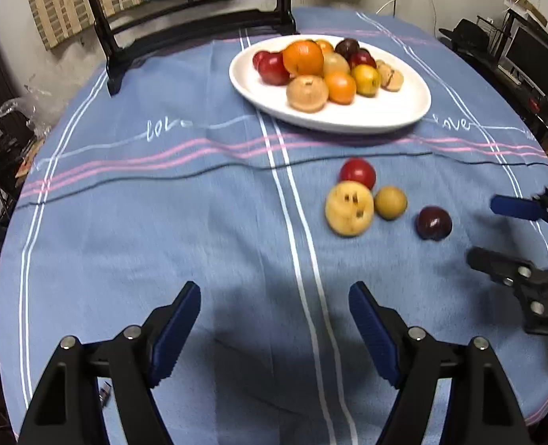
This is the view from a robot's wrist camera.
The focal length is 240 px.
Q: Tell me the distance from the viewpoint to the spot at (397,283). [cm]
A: 16.2 centimetres.
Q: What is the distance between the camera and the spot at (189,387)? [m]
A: It's 0.129 metres away.
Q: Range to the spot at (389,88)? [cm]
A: Roughly 25.8 centimetres from the viewpoint.
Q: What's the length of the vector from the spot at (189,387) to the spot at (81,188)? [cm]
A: ~23.0 centimetres
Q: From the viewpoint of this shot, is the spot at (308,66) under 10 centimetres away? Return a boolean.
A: False
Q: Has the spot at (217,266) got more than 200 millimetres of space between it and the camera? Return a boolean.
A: False
